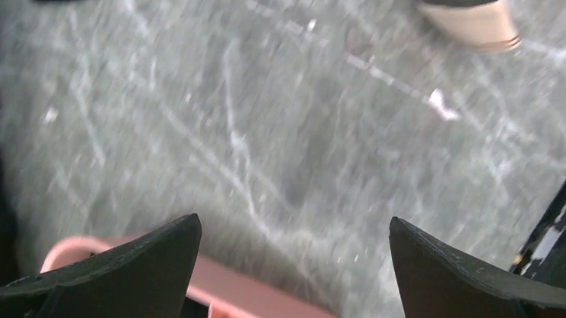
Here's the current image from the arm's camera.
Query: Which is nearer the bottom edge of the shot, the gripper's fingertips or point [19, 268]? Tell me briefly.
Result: Point [19, 268] is nearer the bottom of the shot than the gripper's fingertips.
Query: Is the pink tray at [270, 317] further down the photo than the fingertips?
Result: Yes.
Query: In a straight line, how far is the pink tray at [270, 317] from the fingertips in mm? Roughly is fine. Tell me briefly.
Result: Distance is 111 mm.
